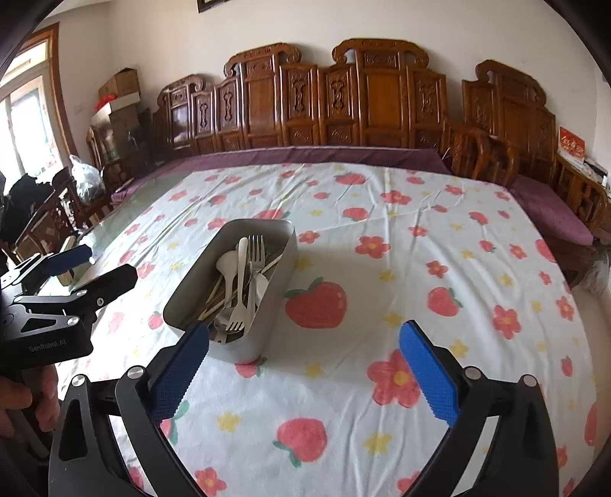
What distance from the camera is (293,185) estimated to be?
22.25 inches

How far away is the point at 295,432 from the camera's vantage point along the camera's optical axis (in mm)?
182

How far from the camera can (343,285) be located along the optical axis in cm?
31.6

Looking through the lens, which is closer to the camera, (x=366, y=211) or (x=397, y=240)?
(x=397, y=240)

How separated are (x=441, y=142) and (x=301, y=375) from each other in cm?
126.3

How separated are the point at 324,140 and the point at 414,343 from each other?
1292 millimetres

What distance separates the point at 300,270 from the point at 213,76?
1.624m

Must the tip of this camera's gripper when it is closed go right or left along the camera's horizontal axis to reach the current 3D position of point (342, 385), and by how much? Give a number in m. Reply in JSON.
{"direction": "right", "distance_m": 0.038}

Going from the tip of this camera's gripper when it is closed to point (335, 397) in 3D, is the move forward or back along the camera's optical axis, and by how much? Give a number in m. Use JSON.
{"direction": "forward", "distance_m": 0.077}

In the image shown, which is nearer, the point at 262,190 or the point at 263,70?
the point at 262,190

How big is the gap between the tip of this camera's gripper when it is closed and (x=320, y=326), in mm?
151

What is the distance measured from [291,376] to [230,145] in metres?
1.502

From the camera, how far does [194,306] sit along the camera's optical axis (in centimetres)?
29.8

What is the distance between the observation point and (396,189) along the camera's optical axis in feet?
1.658

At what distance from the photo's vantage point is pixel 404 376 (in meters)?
0.210

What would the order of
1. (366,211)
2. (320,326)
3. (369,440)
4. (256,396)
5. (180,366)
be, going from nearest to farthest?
(180,366) → (369,440) → (256,396) → (320,326) → (366,211)

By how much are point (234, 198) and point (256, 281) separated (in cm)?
32.3

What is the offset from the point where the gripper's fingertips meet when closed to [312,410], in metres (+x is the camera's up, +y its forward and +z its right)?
(-0.114, 0.069, 0.008)

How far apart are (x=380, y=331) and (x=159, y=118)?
2.102m

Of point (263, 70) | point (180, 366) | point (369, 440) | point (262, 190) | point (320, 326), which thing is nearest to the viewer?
point (180, 366)

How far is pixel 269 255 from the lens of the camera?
37.2 cm

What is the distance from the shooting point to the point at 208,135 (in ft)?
4.505

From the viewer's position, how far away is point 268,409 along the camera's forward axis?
20.2cm

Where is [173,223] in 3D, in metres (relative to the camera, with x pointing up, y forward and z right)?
(0.085, 0.512, -0.323)

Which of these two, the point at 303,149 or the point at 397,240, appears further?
the point at 303,149

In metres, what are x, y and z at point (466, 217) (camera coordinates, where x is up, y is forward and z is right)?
(0.084, 0.403, 0.338)

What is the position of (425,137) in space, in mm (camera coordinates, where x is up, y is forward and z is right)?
(634, 1001, 638)
